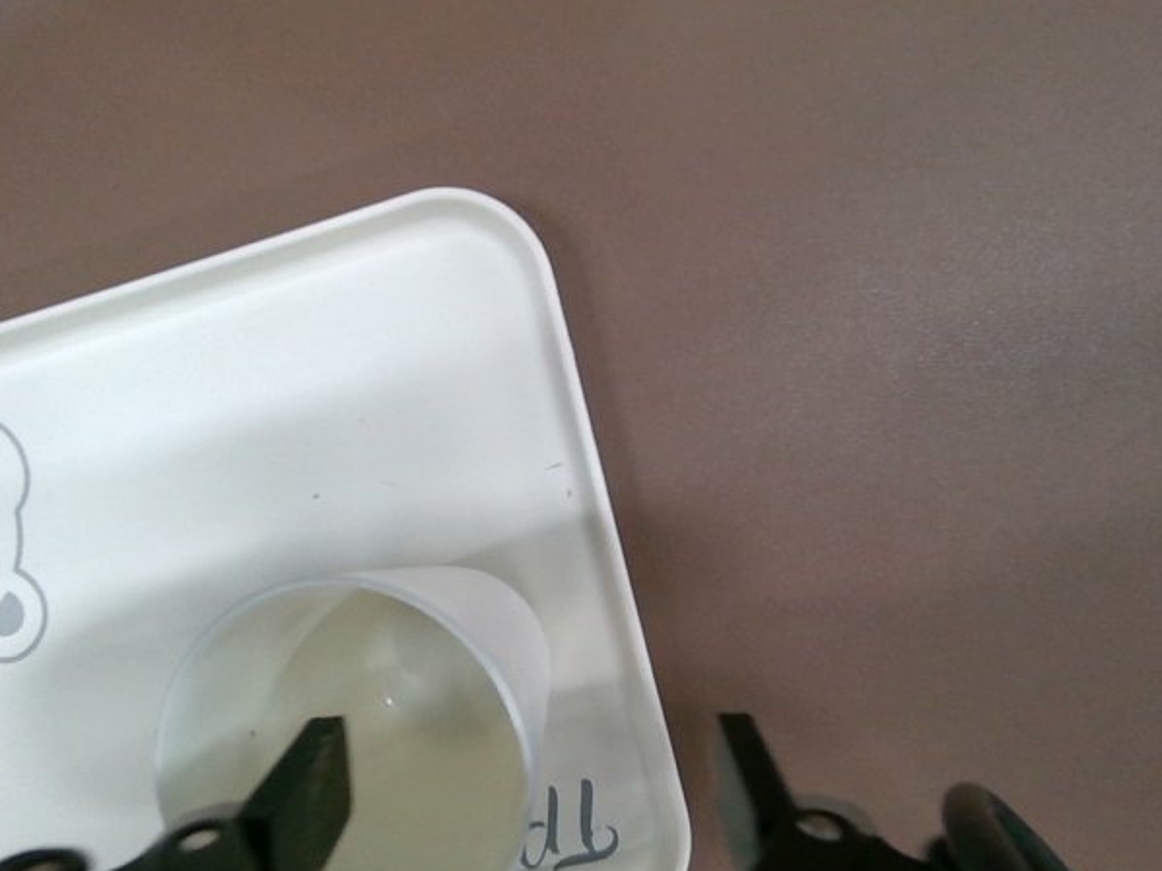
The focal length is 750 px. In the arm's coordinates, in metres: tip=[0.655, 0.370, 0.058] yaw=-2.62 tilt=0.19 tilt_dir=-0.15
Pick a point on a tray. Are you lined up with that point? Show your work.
Tray: pixel (339, 393)
Going straight down, the gripper lands at: (530, 737)
Gap right in the image ≈ -0.070 m
Gap up in the image ≈ 0.082 m
Image right, in the arm's axes = (cos(yaw), sin(yaw)) = (cos(-2.62), sin(-2.62)) = (-0.867, -0.498)
Image up, in the arm's axes = (-sin(yaw), cos(yaw)) = (0.498, -0.867)
Move = gap right × image right + gap up × image up = -0.070 × (-0.867, -0.498) + 0.082 × (0.498, -0.867) = (0.102, -0.036) m
Target = tip + move = (0.655, 0.370) + (0.102, -0.036) = (0.757, 0.334) m
Distance to move = √(0.102² + (-0.036)²) = 0.108 m
Lined up (within 0.02 m)? 0.108 ≥ 0.02, so no
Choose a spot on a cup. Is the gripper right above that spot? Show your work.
Cup: pixel (430, 656)
Going straight down, the gripper lands at: (530, 737)
Gap right in the image ≈ -0.041 m
Gap up in the image ≈ 0.003 m
Image right, in the arm's axes = (cos(yaw), sin(yaw)) = (cos(-2.62), sin(-2.62)) = (-0.867, -0.498)
Image up, in the arm's axes = (-sin(yaw), cos(yaw)) = (0.498, -0.867)
Move = gap right × image right + gap up × image up = -0.041 × (-0.867, -0.498) + 0.003 × (0.498, -0.867) = (0.037, 0.018) m
Target = tip + move = (0.655, 0.370) + (0.037, 0.018) = (0.692, 0.388) m
Distance to move = √(0.037² + 0.018²) = 0.041 m
Lined up (within 0.02 m)? 0.041 ≥ 0.02, so no
